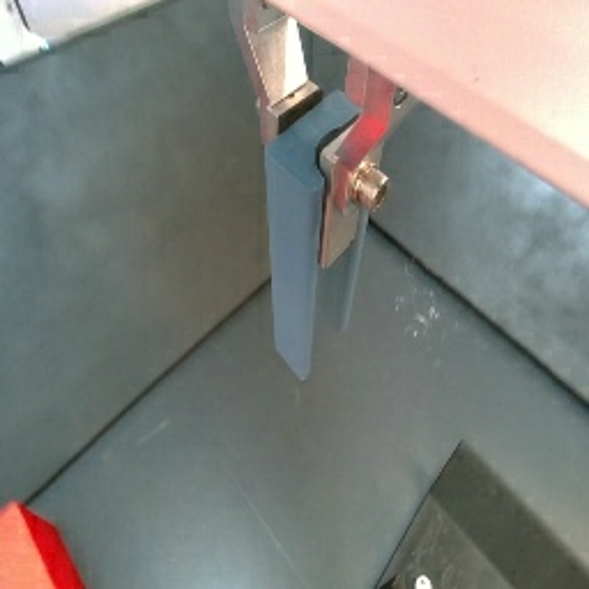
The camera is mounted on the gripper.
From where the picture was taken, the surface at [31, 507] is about 27.2 centimeters away.
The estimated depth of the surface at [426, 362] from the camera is 33.6 centimeters.
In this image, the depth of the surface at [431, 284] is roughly 38.0 centimeters.
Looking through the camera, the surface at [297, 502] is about 27.7 centimeters away.
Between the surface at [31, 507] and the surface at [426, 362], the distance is 34.1 centimeters.
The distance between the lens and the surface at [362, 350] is 34.1 centimeters.
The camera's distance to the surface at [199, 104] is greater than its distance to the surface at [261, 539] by 6.1 centimeters.
